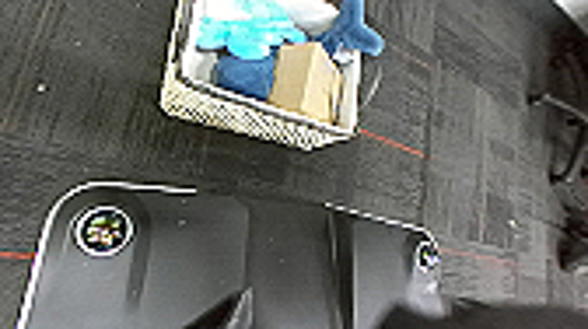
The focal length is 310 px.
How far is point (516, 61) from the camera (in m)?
1.45
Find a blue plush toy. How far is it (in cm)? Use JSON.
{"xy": [351, 33], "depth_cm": 67.8}
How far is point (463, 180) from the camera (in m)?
1.17
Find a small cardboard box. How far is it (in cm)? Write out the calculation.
Pixel: (306, 75)
Endpoints: (301, 114), (313, 45)
Apparent size = √((313 − 301)² + (114 − 45)²) = 70 px
Real size ≈ 13.4 cm
Depth = focal length × real size ÷ apparent size = 310 × 13.4 ÷ 70 = 59.3 cm
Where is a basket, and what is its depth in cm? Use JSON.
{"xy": [197, 103], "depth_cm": 57.2}
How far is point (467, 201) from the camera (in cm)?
116.4
